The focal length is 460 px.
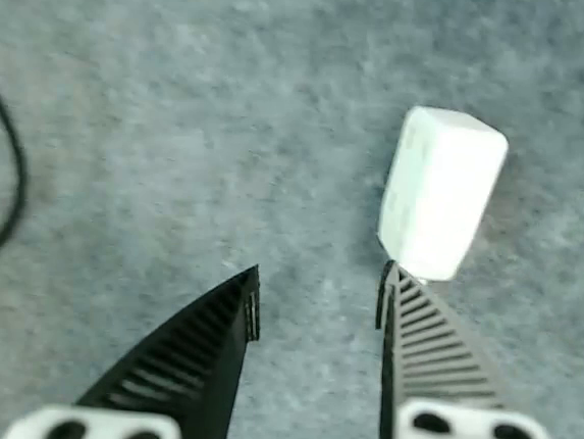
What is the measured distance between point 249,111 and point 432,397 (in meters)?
0.113

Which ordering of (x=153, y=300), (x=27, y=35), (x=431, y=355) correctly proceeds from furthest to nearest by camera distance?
(x=153, y=300) → (x=27, y=35) → (x=431, y=355)

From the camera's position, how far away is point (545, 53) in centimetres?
13.8

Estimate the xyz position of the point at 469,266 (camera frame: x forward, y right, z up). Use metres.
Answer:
(0.166, 0.063, -0.017)

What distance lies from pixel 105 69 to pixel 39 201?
6.6 cm

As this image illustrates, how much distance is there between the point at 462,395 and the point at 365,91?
0.332 ft

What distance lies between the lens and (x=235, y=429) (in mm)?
213

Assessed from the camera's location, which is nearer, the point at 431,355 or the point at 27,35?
the point at 431,355

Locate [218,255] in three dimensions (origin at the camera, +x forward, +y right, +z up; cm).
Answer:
(18.4, -2.9, -1.4)

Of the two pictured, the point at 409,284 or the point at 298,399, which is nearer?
the point at 409,284

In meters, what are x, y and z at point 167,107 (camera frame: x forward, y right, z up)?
(0.167, -0.045, 0.041)

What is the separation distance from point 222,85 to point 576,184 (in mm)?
121

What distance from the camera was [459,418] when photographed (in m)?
0.075

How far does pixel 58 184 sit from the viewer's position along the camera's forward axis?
0.187m

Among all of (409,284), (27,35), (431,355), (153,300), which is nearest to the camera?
(431,355)

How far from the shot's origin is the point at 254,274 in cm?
13.0

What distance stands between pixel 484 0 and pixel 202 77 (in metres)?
0.093

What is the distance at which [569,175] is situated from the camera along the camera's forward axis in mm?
150

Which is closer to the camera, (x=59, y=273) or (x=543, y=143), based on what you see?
(x=543, y=143)

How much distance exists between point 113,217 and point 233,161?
58 millimetres

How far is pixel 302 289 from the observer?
182mm

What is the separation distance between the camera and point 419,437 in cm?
7.1

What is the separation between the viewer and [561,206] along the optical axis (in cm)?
15.3
